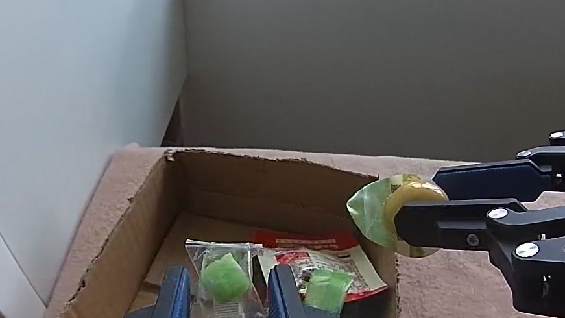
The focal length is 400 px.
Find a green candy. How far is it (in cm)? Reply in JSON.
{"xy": [223, 276], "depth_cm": 11.7}
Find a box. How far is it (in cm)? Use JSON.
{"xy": [202, 195], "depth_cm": 31.8}
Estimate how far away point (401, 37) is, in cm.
72.1
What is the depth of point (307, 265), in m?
0.231
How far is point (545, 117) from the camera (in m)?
0.779
